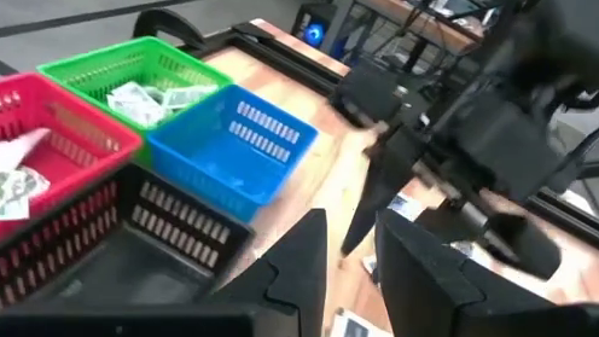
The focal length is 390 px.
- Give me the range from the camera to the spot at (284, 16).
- 353.8 cm
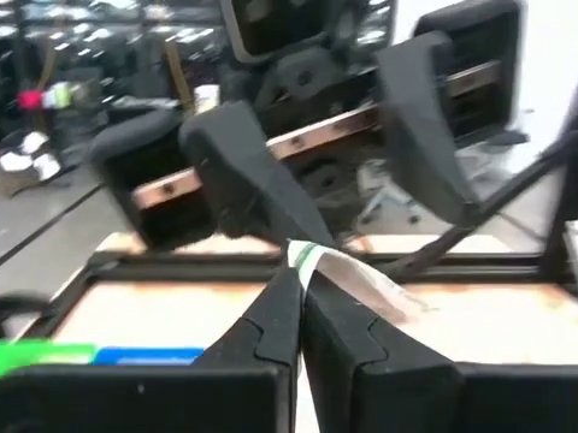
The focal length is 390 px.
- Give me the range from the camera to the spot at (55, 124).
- 388.2 cm
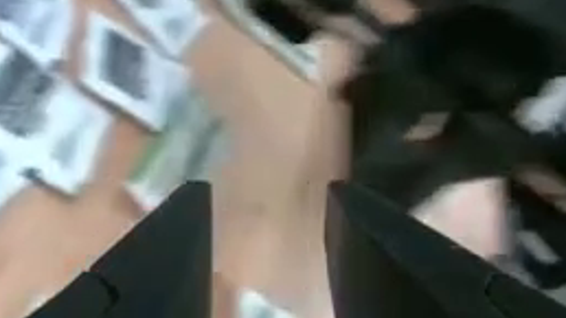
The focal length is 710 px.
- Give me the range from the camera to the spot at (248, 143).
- 34.3 cm
